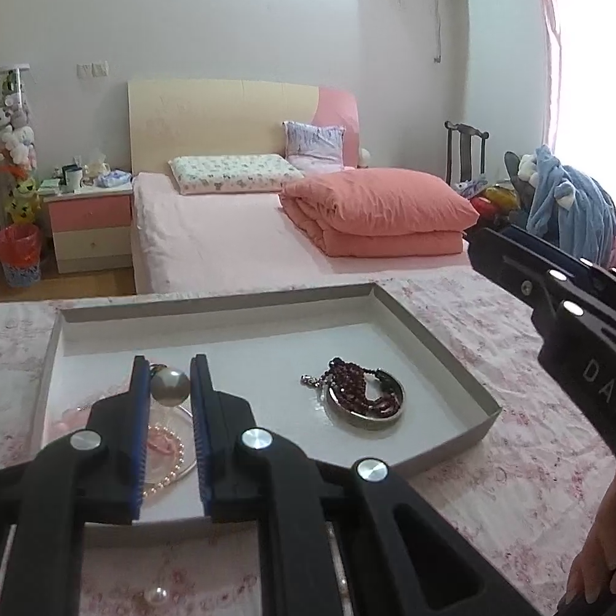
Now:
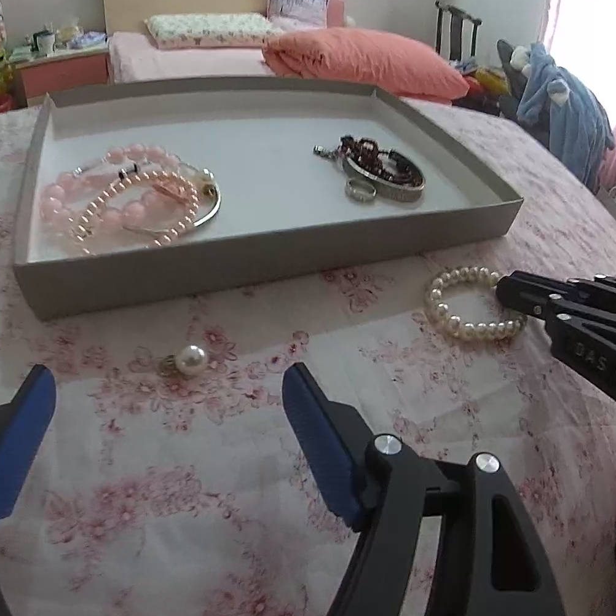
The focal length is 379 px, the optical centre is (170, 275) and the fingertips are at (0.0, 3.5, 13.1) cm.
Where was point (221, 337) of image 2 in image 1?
[184, 578]
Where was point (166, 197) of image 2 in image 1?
[153, 452]
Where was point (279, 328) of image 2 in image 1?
[233, 572]
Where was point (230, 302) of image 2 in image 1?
[197, 549]
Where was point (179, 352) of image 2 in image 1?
[148, 590]
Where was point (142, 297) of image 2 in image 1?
[125, 543]
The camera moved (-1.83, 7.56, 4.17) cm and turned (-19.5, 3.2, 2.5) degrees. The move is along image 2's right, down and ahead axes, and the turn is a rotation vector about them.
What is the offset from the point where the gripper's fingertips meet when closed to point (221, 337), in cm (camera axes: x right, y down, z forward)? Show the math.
In image 1: (184, 578)
Lens distortion: too large to triangulate
Depth ≈ 16.1 cm
Right of the camera = (x - centre x) * depth / focal length = (221 - 170) * 16.1 / 379 = 2.2 cm
Down from the camera = (y - centre y) * depth / focal length = (337 - 275) * 16.1 / 379 = 2.6 cm
From the fingertips = (right, down, depth) - fingertips = (2.2, 2.6, 16.1) - (0.0, 3.5, 13.1) = (2.2, -0.9, 3.0) cm
If I closed now, would that point be between the fingertips? no
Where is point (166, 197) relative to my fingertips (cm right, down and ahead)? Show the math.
In image 1: (153, 452)
Lens distortion: too large to triangulate
Depth ≈ 20.7 cm
Right of the camera = (x - centre x) * depth / focal length = (166 - 170) * 20.7 / 379 = -0.2 cm
Down from the camera = (y - centre y) * depth / focal length = (197 - 275) * 20.7 / 379 = -4.3 cm
From the fingertips = (right, down, depth) - fingertips = (-0.2, -4.3, 20.7) - (0.0, 3.5, 13.1) = (-0.2, -7.8, 7.6) cm
If I closed now, would that point be between the fingertips? no
